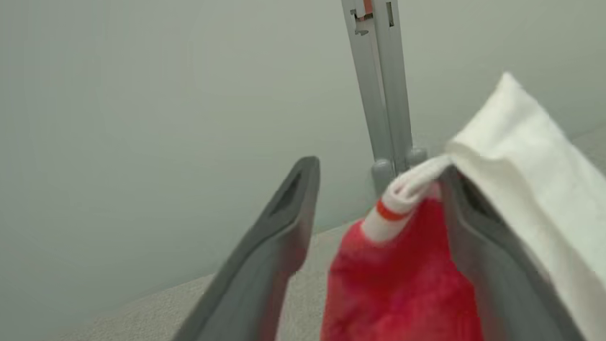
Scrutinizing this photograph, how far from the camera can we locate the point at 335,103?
21.26 inches

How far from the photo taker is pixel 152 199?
1.944 ft

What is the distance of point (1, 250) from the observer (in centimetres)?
60.7

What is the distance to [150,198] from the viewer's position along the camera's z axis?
0.590 metres

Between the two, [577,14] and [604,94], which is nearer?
[577,14]

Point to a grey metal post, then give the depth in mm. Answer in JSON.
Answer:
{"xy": [371, 47], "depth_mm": 500}

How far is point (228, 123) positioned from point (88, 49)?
7.42 inches

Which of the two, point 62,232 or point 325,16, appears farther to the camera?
point 62,232

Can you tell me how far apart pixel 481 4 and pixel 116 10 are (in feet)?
1.618

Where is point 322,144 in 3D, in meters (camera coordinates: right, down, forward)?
(0.033, -0.042, 0.577)

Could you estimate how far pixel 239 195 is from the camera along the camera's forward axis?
0.609 meters

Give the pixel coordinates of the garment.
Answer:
(393, 306)

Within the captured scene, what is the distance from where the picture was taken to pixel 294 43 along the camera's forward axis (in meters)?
0.485

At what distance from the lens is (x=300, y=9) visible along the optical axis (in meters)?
0.463

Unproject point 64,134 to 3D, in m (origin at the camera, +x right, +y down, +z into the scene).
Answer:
(-0.317, -0.049, 0.520)

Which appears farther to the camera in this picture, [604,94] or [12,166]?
[604,94]

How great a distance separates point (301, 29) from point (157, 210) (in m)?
0.363

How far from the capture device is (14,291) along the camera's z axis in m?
0.653

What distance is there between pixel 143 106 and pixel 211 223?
0.224 meters
